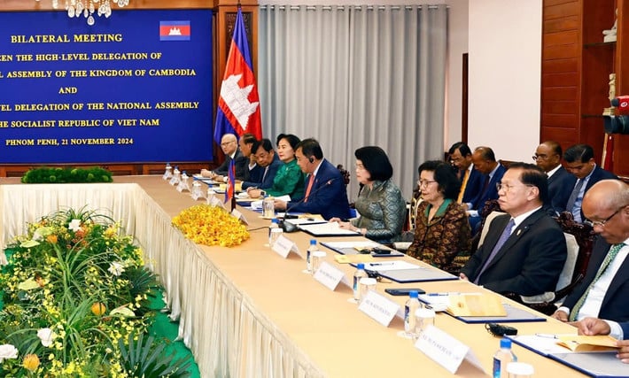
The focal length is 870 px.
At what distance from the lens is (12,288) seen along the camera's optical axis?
13.8 feet

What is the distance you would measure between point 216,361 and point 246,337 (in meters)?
0.70

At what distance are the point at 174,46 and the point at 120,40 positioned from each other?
0.61 m

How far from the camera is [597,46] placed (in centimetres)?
653

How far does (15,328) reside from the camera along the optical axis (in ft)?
10.6

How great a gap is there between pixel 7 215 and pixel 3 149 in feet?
7.20

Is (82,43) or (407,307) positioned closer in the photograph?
(407,307)

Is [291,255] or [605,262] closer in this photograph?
[605,262]

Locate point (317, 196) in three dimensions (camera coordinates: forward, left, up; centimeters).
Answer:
(589, -2, -5)

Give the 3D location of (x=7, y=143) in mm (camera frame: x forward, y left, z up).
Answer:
(9930, 3503, 516)

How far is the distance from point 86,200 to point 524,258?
17.7ft

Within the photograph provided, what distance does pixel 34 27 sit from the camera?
9820 mm

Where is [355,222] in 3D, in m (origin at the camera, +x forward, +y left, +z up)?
(5.44, -0.26, -0.21)

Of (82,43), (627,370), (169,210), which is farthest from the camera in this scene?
(82,43)

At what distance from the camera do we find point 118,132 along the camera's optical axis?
33.1ft

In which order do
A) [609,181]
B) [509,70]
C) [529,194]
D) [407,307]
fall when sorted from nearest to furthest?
1. [407,307]
2. [609,181]
3. [529,194]
4. [509,70]

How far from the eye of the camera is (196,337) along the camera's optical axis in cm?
433

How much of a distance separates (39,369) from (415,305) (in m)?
1.18

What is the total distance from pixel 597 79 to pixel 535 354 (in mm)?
4755

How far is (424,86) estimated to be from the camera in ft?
34.6

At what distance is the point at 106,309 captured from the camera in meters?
3.61

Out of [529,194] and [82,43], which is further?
[82,43]

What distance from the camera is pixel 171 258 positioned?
537cm
